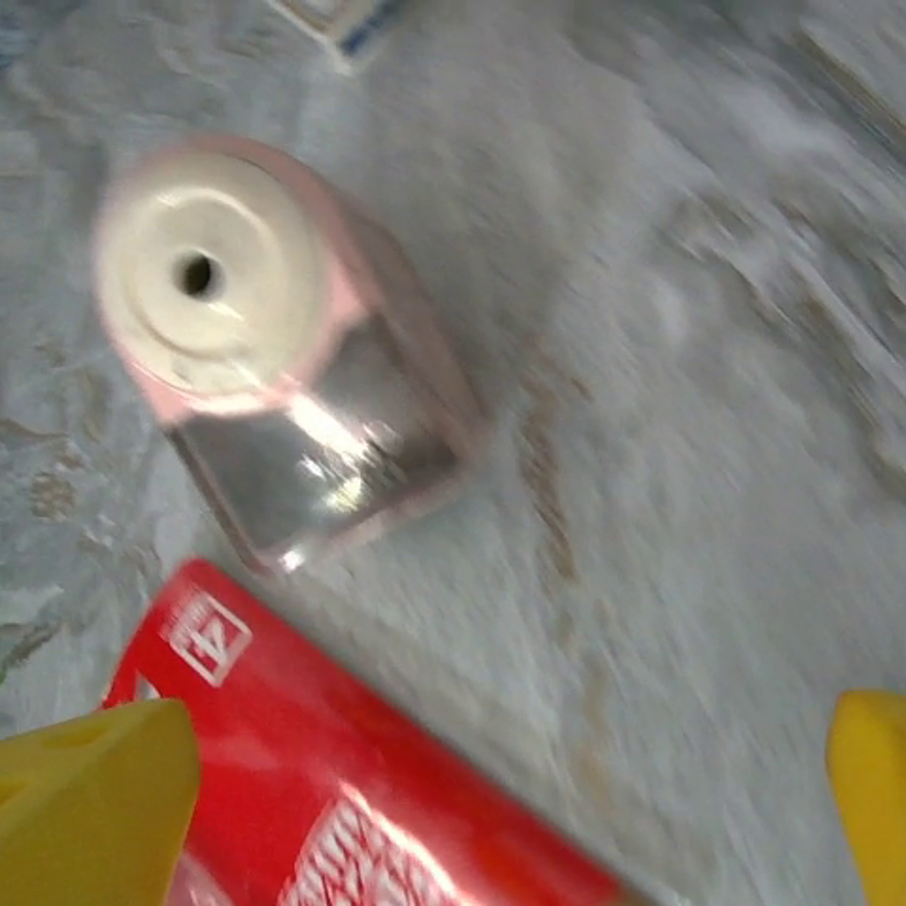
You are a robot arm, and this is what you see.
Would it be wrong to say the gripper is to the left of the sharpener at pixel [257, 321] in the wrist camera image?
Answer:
yes
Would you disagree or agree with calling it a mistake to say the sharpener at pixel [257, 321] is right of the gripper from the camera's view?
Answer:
agree
